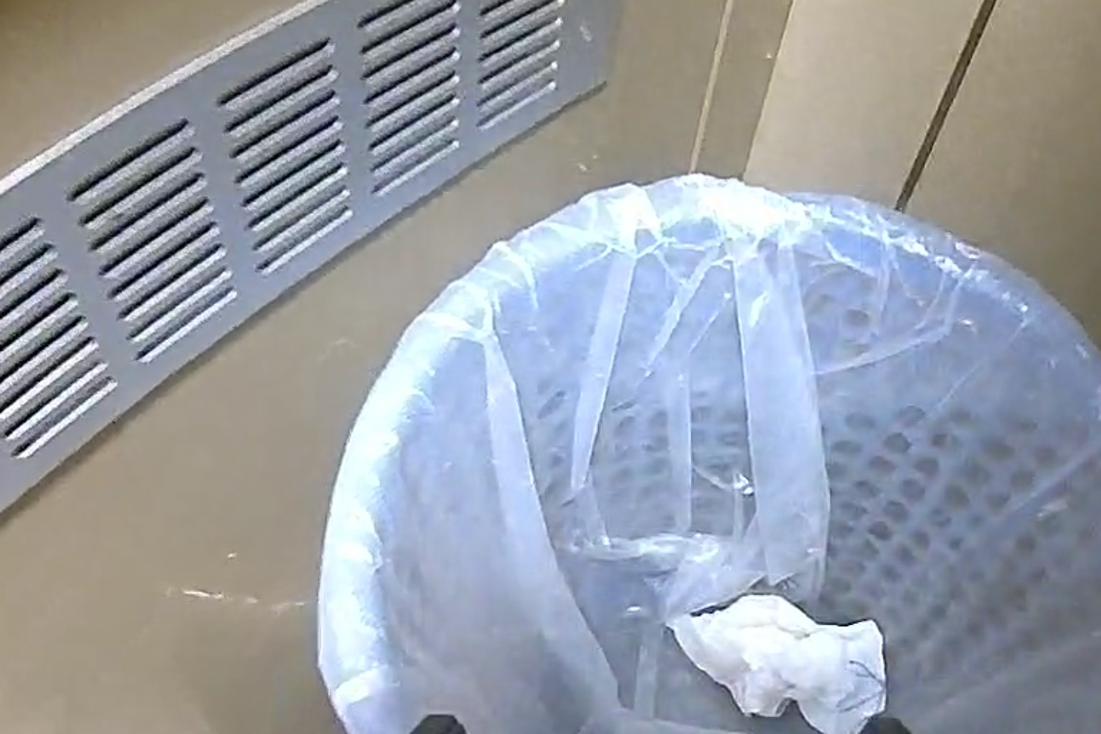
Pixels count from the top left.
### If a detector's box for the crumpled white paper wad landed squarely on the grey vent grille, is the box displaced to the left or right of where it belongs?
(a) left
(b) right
(a)

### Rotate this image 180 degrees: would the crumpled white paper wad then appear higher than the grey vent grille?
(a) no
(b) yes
(b)

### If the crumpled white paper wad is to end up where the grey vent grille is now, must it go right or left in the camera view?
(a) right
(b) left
(b)

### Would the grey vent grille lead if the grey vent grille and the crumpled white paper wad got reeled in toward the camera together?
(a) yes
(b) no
(a)

